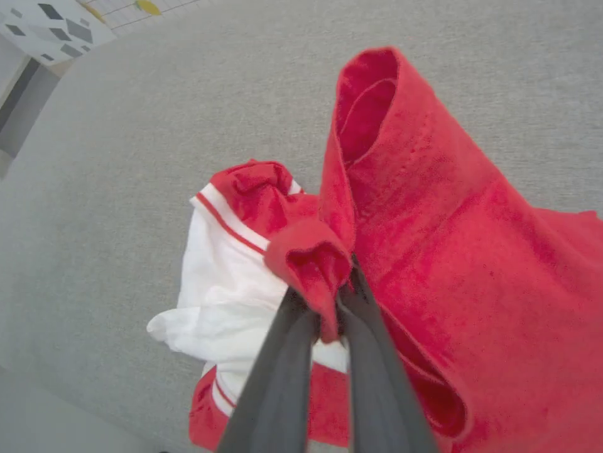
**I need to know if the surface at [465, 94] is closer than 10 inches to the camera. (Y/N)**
Y

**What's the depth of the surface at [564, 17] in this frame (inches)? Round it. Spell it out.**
Eight inches

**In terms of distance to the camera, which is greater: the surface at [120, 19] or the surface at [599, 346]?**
The surface at [120, 19]

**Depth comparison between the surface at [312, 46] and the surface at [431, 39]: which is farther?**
The surface at [312, 46]

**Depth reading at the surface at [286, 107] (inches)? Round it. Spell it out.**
Ten inches

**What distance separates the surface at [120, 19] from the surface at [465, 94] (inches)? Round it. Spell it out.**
Fifty inches

